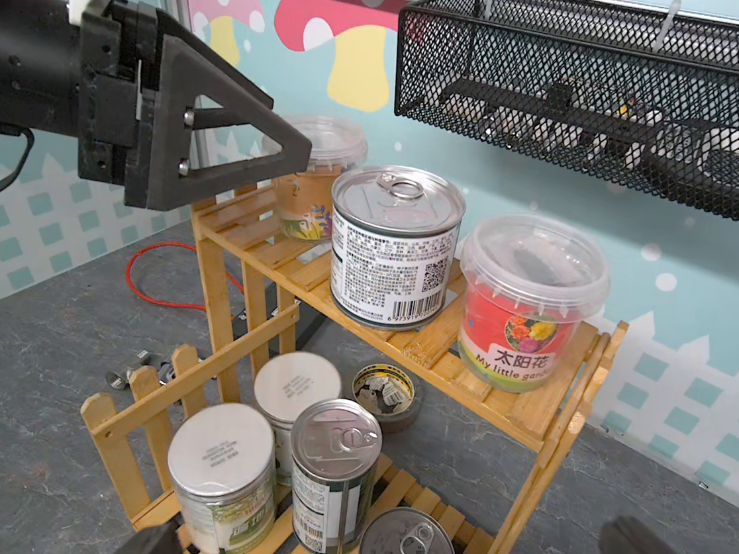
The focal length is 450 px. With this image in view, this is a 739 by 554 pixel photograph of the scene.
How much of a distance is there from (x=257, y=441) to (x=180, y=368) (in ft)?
0.29

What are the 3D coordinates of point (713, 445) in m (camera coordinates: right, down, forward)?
(0.440, 0.200, 0.537)

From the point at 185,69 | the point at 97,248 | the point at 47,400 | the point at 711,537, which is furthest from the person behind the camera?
the point at 97,248

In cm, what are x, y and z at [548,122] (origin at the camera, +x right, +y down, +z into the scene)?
(15.5, -12.3, 38.5)

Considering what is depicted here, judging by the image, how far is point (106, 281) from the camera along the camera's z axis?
0.72 meters

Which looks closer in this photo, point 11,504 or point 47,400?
point 11,504

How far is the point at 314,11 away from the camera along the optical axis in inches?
25.28

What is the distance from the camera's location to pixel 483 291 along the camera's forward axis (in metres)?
0.21

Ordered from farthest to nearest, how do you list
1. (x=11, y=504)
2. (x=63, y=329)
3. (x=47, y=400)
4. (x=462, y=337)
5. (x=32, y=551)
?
1. (x=63, y=329)
2. (x=47, y=400)
3. (x=11, y=504)
4. (x=32, y=551)
5. (x=462, y=337)

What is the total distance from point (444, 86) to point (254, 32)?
419 millimetres

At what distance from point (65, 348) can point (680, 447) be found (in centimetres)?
82.6

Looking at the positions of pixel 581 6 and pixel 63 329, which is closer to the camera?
pixel 581 6

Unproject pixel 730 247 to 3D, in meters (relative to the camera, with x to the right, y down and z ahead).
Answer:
(0.384, -0.029, 0.458)

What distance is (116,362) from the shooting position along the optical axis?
1.931 ft

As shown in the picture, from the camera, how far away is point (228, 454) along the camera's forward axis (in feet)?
1.20

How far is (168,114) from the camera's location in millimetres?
209

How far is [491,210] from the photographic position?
60.1 cm

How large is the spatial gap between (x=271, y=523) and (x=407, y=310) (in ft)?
0.91

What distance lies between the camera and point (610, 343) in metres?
0.26

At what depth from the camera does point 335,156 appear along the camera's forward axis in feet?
0.98

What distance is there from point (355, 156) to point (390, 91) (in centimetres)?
35.3

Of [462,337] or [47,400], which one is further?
[47,400]

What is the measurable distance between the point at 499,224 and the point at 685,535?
47.7 cm
